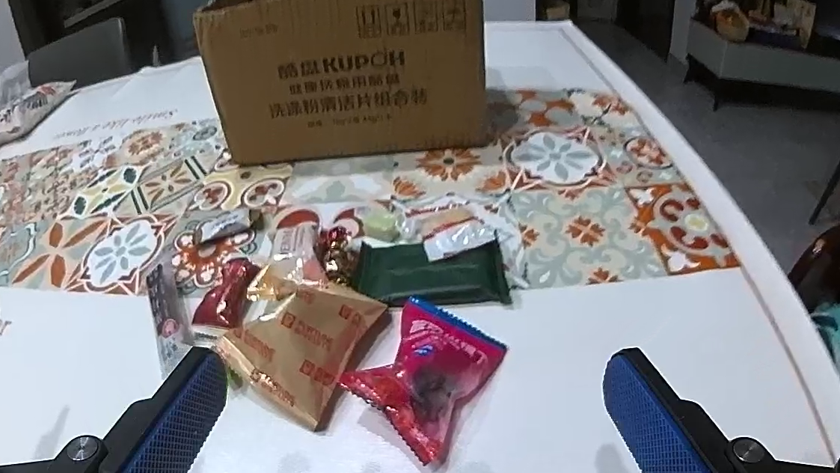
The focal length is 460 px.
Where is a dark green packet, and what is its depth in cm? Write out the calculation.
Pixel: (393, 273)
Endpoints: (353, 275), (504, 273)
Size in pixels = √((504 - 353)² + (275 - 273)²) = 151 px
Physical size ≈ 9.1 cm
Depth = focal length · physical size / size in pixels = 460 · 9.1 / 151 = 27.7 cm
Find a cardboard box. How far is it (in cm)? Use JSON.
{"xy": [339, 60], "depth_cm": 34.2}
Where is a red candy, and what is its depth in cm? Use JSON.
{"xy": [443, 364], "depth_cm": 20.7}
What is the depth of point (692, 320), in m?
0.23
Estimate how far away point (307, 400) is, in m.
0.20
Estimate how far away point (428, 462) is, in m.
0.18
